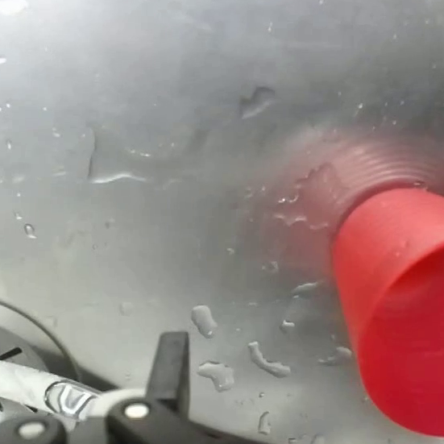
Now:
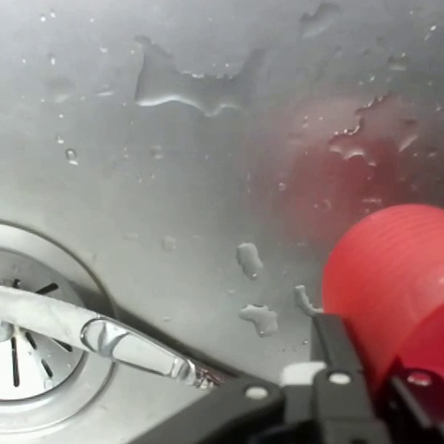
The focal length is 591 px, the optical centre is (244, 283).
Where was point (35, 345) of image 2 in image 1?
[1, 407]
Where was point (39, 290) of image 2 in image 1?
[4, 354]
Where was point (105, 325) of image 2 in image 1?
[68, 388]
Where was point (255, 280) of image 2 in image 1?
[210, 338]
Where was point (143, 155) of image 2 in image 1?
[98, 227]
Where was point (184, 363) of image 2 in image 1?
hidden
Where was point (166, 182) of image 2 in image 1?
[121, 251]
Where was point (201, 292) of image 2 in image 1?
hidden
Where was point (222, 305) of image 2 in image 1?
hidden
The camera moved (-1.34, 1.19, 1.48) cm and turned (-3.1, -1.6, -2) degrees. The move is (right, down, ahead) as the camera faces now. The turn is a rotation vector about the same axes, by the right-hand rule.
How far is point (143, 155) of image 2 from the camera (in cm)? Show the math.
Same point in image 1: (98, 227)
Lens distortion: small
Without the rotation = (98, 227) rotated by (3.1, 1.6, 2) degrees = (117, 190)
Shift in y = 190 - 155 = 35 px
Pixels from centre = 190 - 283 = -93 px
Depth = (focal length * move down - pixels from centre * move ahead) / shift = (591 * 1.19 - (-93) * 1.48) / 35 = (703.29 - (-137.64)) / 35 = 840.93 / 35 = 24.0 cm
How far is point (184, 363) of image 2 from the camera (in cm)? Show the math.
Same point in image 1: hidden, so can't triangulate
Estimated depth ≈ 27.2 cm
